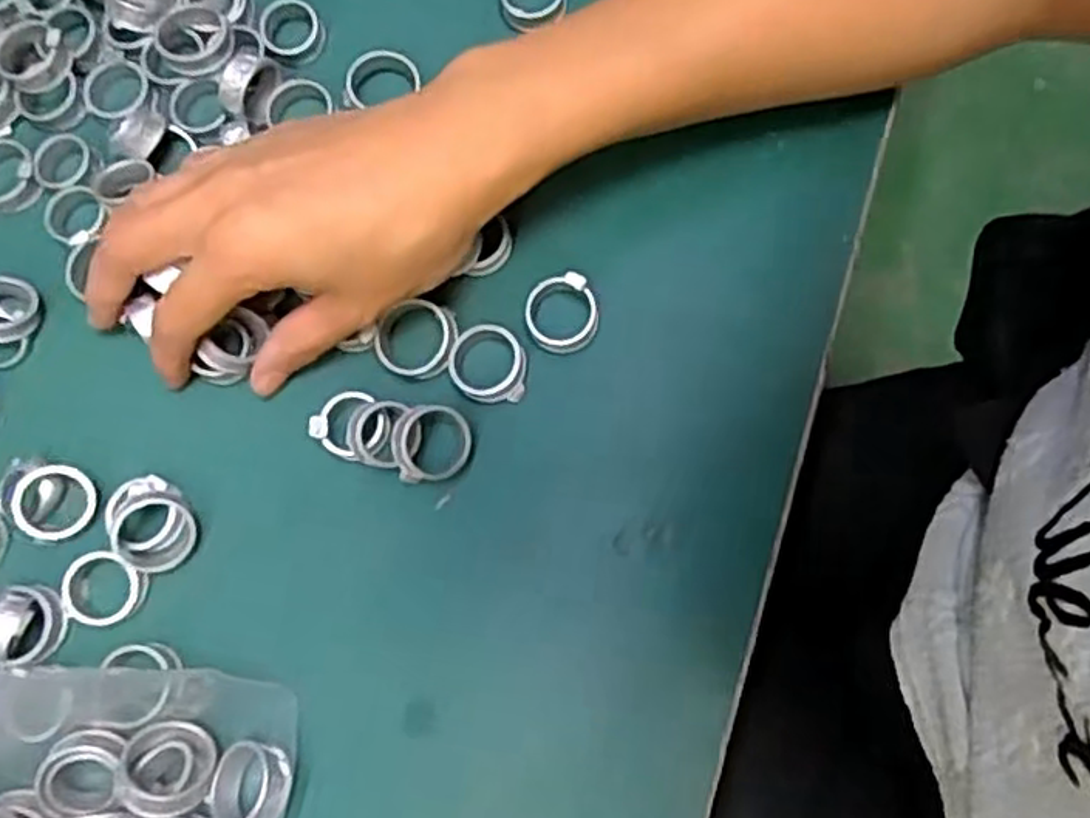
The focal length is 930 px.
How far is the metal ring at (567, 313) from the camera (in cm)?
32.5
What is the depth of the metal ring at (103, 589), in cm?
30.9
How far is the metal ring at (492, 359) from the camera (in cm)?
32.5
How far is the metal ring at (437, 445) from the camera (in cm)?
31.4
